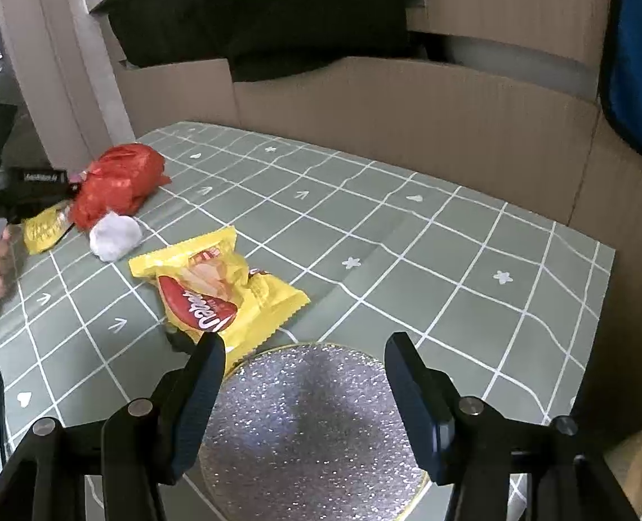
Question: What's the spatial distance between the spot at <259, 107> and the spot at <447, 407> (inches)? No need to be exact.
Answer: 18 inches

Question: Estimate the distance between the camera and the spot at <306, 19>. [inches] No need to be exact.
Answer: 11 inches

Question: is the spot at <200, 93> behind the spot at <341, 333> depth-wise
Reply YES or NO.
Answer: YES

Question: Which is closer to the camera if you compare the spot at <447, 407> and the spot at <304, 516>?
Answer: The spot at <447, 407>

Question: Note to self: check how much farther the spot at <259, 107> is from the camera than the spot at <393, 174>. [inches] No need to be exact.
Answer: 4 inches

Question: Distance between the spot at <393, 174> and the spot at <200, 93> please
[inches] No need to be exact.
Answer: 15 inches

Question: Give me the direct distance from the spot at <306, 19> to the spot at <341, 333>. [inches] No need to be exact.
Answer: 12 inches

